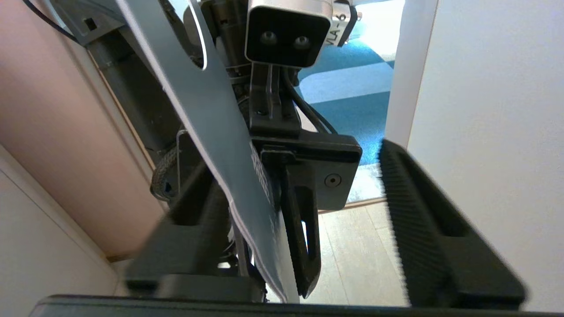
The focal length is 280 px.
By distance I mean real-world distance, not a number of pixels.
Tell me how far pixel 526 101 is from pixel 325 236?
0.90 metres

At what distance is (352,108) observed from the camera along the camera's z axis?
1888mm

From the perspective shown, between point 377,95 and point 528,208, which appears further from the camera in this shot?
point 377,95

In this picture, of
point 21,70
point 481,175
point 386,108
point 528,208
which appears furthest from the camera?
point 386,108

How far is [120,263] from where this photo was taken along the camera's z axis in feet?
3.73

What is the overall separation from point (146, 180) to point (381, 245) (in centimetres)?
88.9

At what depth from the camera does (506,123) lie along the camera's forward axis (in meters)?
0.43

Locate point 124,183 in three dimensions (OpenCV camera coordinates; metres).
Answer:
(-0.496, 0.074, 0.880)

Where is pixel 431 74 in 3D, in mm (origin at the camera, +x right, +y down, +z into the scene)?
(392, -228, 756)

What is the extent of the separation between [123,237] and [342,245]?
83.2 cm

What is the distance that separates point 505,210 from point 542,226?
7.8 cm

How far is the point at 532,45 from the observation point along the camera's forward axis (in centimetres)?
37.0

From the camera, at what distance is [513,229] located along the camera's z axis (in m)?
0.42

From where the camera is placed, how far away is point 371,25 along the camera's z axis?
9.133 feet

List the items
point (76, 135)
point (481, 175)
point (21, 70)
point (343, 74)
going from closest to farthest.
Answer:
point (481, 175) → point (21, 70) → point (76, 135) → point (343, 74)

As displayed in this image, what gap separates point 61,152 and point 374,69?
6.958 feet

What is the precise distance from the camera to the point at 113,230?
3.306ft

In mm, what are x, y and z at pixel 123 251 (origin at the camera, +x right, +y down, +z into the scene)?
(-620, 354, 1091)

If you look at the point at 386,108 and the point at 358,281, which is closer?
the point at 358,281

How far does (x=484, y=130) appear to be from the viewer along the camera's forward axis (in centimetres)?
49.6

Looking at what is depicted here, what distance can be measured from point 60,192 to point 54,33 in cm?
48.0

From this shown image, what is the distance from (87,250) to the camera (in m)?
0.97
